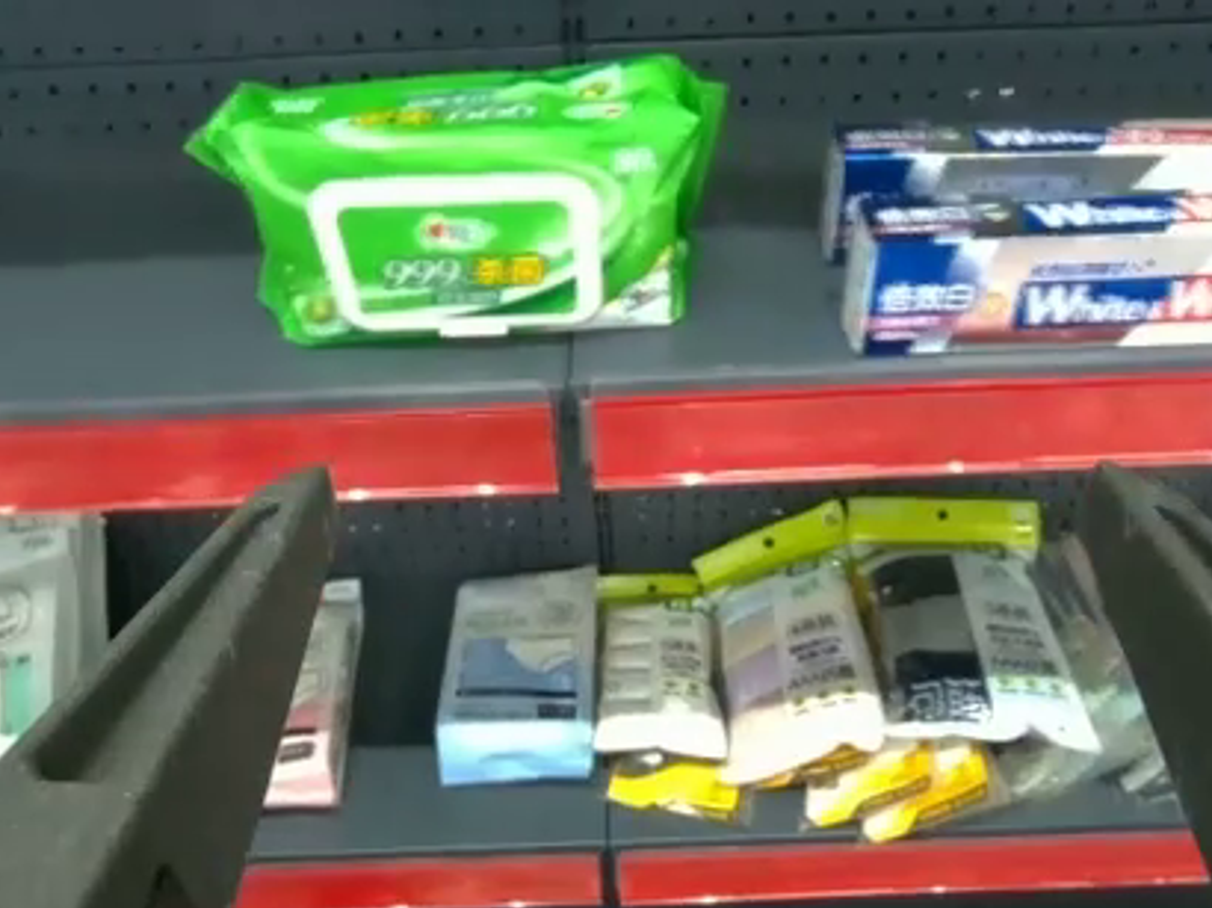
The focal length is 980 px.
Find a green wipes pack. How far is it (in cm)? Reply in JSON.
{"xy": [462, 202], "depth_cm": 39.2}
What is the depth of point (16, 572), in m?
0.783
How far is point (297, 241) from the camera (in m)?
0.409
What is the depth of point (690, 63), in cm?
61.7
